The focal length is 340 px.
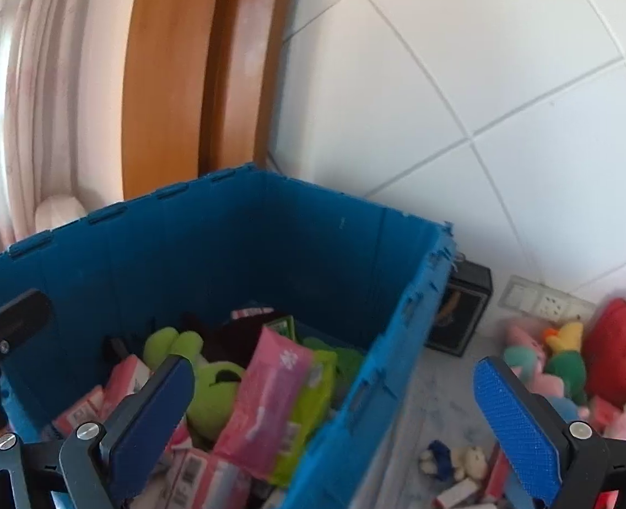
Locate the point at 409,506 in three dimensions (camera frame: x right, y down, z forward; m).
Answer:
(0.130, 0.360, 0.373)

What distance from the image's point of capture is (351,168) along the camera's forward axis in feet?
2.40

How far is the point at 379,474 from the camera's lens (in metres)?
0.42

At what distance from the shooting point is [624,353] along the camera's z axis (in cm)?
45.8

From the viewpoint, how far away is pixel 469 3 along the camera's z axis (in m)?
0.48

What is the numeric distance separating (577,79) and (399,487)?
2.581 ft

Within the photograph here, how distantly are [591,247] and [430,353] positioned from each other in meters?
0.43

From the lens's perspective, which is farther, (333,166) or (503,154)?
(333,166)

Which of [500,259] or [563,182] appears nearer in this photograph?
[563,182]

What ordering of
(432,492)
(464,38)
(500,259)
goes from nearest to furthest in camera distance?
(432,492) → (464,38) → (500,259)

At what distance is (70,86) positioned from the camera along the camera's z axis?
33.46 inches

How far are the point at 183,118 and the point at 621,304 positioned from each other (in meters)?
1.06

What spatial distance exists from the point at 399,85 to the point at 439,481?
0.72 meters

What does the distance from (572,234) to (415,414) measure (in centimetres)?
48.9

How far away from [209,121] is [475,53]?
572 millimetres

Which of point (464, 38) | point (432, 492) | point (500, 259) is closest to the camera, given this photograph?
point (432, 492)

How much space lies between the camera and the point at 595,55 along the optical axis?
39.8cm

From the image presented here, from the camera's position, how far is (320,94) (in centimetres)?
69.0

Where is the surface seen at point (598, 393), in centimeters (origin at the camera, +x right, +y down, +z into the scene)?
(63.1, 31.6, 51.2)

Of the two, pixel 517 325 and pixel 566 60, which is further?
pixel 517 325

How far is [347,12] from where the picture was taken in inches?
23.05

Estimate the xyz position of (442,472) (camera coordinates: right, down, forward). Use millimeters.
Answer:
(190, 334, 414)

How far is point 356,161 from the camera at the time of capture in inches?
28.43
